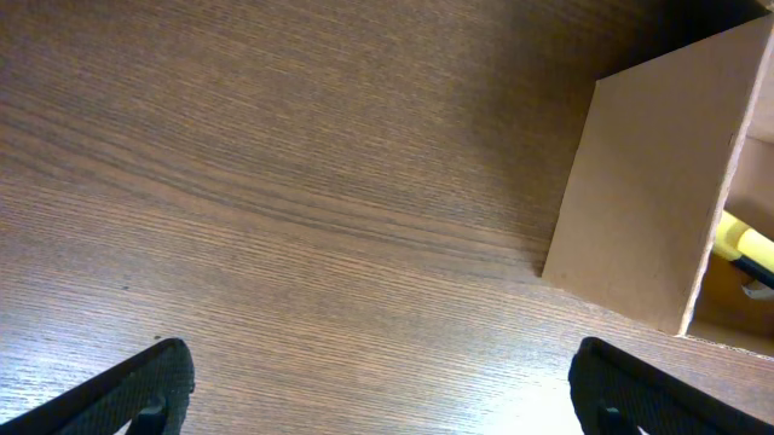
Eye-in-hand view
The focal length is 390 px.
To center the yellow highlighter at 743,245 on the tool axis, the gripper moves 8.9in right and 2.1in down.
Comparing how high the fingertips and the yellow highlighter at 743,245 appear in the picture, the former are lower.
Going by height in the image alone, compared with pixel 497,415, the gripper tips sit higher.
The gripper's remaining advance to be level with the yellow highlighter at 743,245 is 5.7in.
